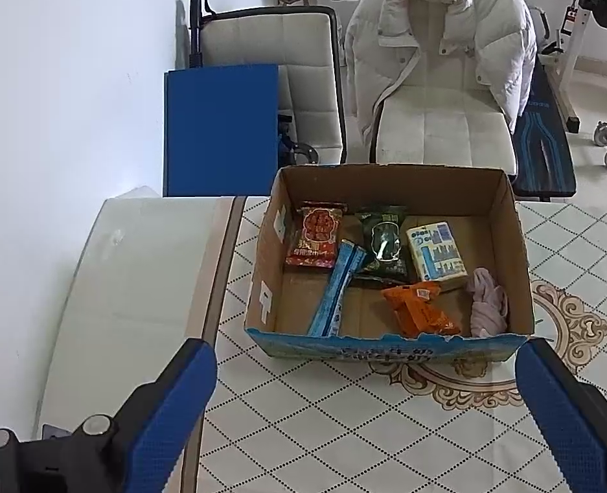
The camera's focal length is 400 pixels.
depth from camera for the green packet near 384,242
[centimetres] 54.5 centimetres
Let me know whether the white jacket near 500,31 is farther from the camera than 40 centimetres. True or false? True
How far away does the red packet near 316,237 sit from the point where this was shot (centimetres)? 57.9 centimetres
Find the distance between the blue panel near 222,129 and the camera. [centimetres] 94.6 centimetres
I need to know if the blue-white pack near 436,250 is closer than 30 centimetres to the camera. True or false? False
